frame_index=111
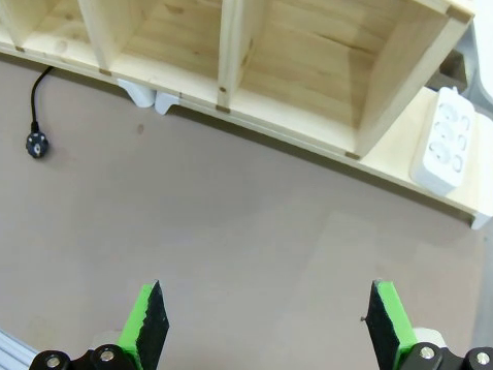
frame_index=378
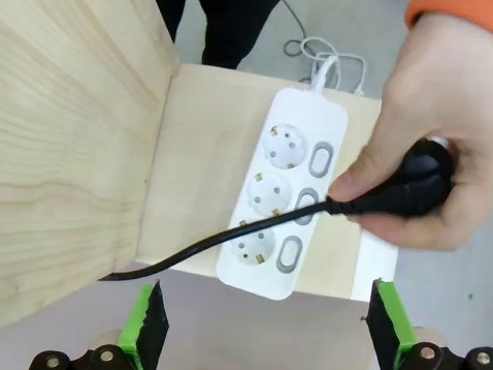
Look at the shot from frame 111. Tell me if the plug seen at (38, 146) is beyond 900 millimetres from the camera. No.
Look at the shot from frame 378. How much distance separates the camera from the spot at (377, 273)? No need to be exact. About 341 millimetres.
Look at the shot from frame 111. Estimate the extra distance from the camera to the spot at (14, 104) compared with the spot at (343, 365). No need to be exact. The spot at (14, 104) is farther by 98 millimetres.
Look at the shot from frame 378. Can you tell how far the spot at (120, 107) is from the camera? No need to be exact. Close to 234 millimetres.
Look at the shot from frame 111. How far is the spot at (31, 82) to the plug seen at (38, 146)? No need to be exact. Somewhere around 160 millimetres.
